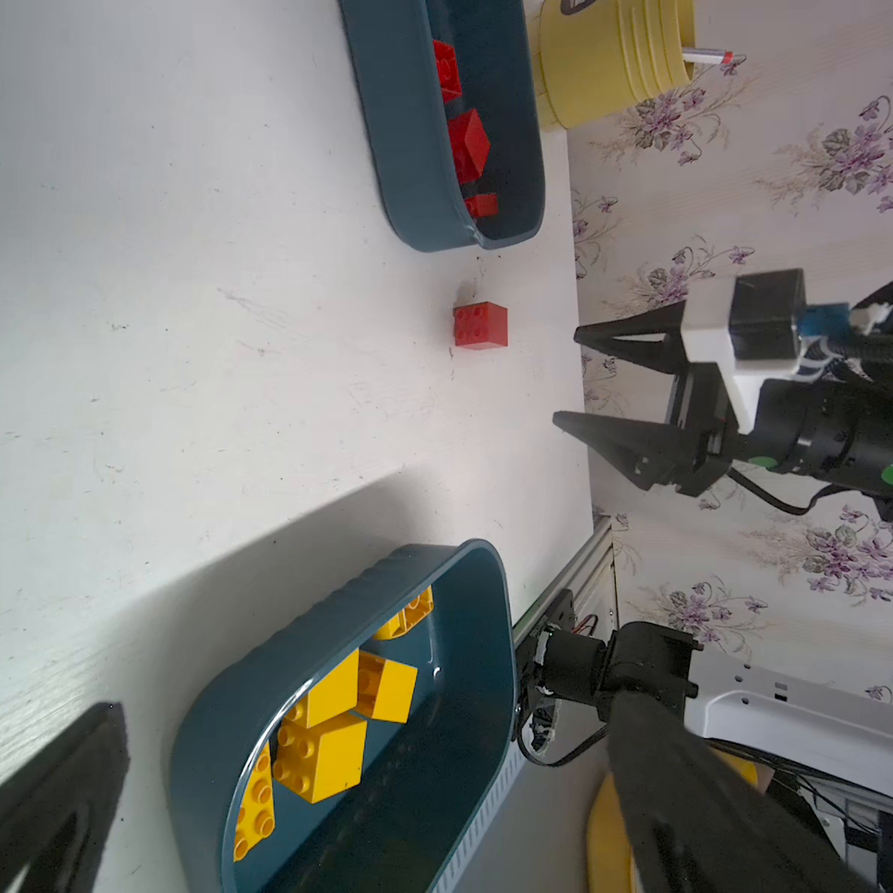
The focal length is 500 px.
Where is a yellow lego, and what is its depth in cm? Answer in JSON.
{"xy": [321, 754], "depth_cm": 26.4}
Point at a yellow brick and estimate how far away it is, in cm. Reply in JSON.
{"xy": [257, 810], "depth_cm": 25.8}
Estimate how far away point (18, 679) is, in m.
0.190
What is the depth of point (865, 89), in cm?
54.9
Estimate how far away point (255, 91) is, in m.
0.273
